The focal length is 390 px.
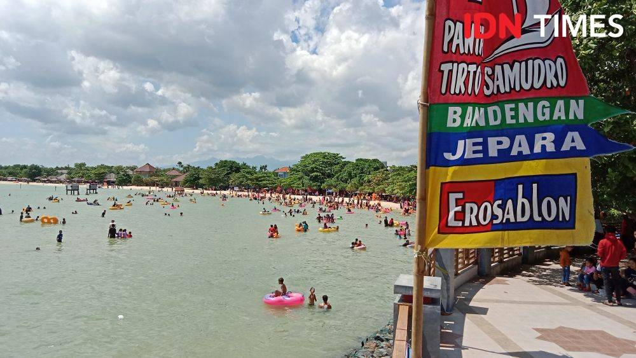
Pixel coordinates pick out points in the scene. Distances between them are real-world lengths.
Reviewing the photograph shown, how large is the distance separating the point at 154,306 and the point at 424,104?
15953mm

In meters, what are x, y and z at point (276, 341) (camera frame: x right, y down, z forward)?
(-1.39, 5.43, 13.03)

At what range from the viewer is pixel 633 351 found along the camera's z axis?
8031 mm

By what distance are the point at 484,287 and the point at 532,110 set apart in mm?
9731

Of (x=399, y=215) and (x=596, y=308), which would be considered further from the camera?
(x=399, y=215)

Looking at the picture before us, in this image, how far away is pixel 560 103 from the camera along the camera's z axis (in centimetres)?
436

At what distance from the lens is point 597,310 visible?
1057 centimetres

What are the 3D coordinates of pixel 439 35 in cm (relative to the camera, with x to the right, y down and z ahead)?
(140, -165, 447)

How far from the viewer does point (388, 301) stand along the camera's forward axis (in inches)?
682

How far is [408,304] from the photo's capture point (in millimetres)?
6387

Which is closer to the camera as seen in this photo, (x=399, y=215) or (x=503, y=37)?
(x=503, y=37)

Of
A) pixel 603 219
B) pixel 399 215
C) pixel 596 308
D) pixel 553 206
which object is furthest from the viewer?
pixel 399 215

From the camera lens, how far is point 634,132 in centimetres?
1126

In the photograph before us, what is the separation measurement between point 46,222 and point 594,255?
51.8 m

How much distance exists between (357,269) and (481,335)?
15306mm

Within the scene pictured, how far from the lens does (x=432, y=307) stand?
6.76 metres

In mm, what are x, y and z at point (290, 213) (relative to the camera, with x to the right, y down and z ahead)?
(-4012, 4981, 56469)

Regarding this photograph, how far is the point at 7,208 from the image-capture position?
64438 mm

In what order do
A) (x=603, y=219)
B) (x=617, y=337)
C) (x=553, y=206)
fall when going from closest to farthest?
(x=553, y=206), (x=617, y=337), (x=603, y=219)

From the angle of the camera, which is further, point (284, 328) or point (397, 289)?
point (284, 328)

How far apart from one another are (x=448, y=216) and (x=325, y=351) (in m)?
9.27

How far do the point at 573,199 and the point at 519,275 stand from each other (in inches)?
469

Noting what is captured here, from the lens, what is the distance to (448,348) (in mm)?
8094
